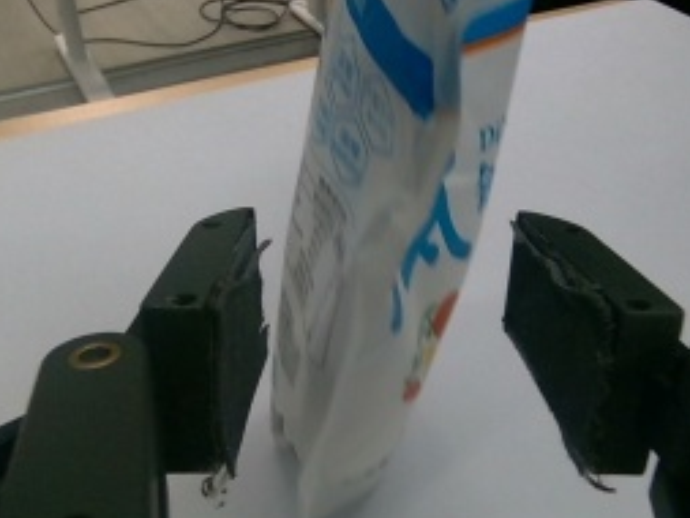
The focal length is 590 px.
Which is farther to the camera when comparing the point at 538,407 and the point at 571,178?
the point at 571,178

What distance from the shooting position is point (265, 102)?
358 mm

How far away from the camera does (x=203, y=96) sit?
0.356 meters

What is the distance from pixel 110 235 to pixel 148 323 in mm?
205

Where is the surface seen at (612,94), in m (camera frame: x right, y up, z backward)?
(0.186, 0.115, -0.413)

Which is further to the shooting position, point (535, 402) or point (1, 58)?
point (1, 58)

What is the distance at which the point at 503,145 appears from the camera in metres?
0.352

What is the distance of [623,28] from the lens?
1.638ft

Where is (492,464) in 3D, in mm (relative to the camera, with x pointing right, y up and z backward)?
(52, -72, -206)

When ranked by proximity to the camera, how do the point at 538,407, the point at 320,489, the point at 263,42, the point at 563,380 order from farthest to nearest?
the point at 263,42 → the point at 538,407 → the point at 320,489 → the point at 563,380

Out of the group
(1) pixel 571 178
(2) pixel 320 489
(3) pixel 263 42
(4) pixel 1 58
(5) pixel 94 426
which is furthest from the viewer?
(3) pixel 263 42

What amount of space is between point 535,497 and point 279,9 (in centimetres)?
207.5

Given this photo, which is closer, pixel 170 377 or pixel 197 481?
pixel 170 377

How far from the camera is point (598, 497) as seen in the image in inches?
7.94

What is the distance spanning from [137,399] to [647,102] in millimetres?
437

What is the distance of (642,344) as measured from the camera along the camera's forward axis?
77mm

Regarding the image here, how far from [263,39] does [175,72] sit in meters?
0.338

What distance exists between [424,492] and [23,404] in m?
0.141

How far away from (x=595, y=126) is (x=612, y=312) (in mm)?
337

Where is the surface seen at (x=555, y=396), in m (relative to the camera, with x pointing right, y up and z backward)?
(0.033, -0.022, -0.093)

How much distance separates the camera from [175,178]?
0.298 meters

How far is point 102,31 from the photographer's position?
1.792m

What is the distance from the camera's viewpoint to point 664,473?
76mm
